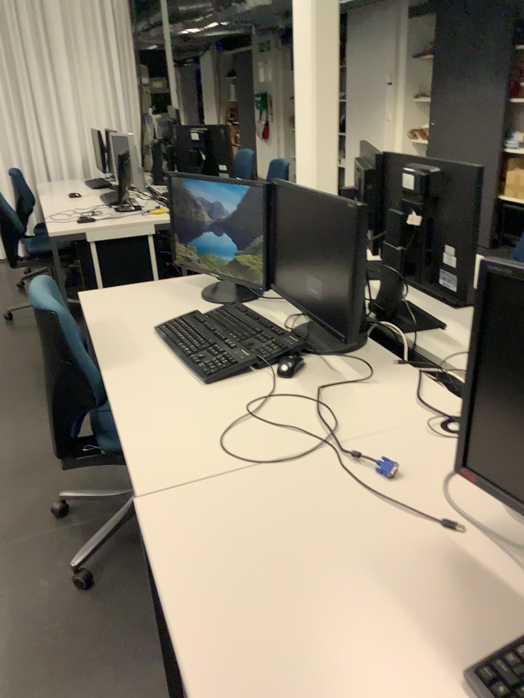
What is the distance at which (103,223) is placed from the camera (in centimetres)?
358

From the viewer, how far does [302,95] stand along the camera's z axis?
11.1 ft

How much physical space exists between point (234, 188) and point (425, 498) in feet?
4.38

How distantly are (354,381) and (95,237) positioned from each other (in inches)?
97.2

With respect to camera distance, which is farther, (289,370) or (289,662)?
(289,370)

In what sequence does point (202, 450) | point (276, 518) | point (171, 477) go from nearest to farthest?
point (276, 518), point (171, 477), point (202, 450)

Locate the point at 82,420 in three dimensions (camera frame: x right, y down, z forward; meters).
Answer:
(-0.59, 0.26, 1.89)

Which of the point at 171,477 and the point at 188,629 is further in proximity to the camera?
the point at 171,477

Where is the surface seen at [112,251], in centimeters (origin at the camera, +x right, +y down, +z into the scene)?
(-96, -58, 371)

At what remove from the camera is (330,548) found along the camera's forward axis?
0.98 m

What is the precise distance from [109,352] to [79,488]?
774mm

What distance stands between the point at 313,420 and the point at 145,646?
0.88m

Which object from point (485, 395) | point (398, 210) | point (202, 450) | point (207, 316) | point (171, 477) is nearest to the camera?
point (485, 395)

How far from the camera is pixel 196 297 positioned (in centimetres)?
216

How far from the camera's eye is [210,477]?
1.17m

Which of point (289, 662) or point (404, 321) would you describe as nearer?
point (289, 662)

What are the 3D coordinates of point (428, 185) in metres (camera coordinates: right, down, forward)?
(0.50, -0.46, 1.71)

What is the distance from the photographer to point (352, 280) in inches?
56.2

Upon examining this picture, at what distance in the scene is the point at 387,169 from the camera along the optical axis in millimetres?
1856

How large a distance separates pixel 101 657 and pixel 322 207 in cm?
139

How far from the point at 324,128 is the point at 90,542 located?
8.44 ft

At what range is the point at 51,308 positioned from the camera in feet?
5.78

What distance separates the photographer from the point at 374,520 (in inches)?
40.6
